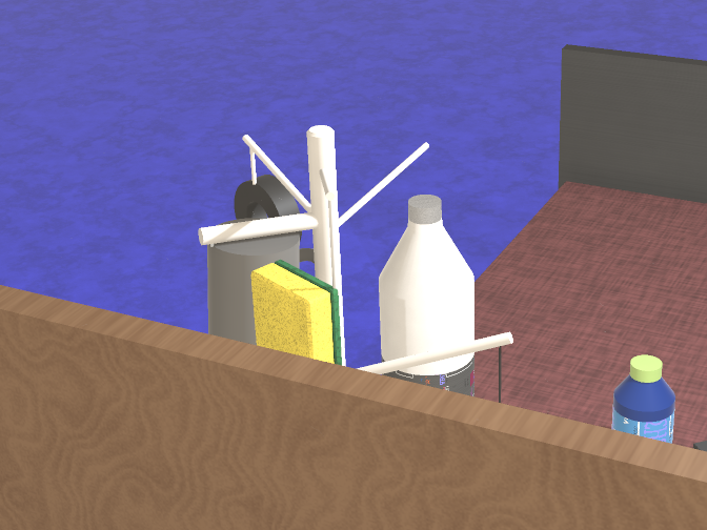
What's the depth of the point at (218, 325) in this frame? 1.10 m
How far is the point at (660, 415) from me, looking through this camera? 1.42 m
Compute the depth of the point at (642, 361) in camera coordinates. 1.43 m
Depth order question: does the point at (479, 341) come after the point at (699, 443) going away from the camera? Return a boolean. false
